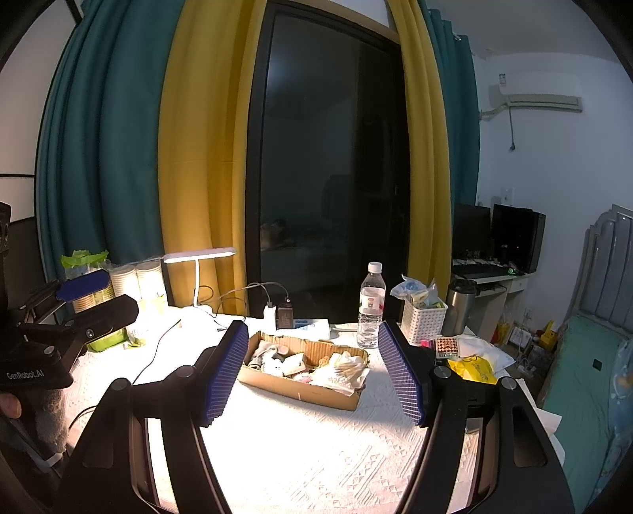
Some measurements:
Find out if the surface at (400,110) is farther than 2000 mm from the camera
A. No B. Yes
A.
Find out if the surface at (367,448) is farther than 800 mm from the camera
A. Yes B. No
B.
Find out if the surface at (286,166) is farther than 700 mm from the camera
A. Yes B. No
A.
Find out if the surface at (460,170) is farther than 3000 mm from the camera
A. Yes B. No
B.
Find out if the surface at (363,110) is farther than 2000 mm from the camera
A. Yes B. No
B.
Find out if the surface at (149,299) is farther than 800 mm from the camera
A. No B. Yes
A.
